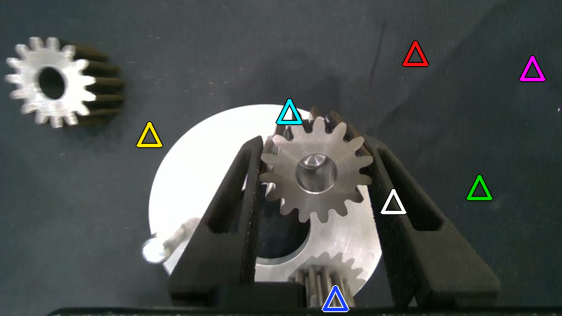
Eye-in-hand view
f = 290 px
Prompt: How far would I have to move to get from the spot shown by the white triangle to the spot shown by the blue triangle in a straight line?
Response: 9.2cm

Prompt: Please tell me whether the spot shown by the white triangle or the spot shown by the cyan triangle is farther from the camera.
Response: the spot shown by the cyan triangle

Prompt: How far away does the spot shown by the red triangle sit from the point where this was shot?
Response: 14.7cm

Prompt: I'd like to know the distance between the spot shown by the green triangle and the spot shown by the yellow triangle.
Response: 19.0cm

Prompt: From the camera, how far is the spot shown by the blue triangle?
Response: 15.2cm

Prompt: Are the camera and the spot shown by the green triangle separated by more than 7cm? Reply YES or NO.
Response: YES

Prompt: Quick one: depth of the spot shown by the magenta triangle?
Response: 14.6cm

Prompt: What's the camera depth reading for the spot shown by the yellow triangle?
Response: 16.4cm

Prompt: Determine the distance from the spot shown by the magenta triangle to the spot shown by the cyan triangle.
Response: 12.7cm

